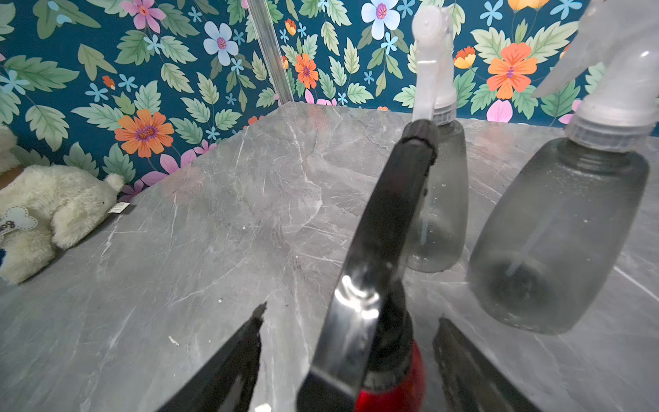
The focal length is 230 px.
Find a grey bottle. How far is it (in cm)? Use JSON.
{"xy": [554, 232], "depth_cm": 14.6}
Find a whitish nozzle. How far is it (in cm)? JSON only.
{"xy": [436, 98], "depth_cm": 13.8}
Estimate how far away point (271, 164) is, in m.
0.46
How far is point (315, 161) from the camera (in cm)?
44.1
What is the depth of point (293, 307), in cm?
23.9
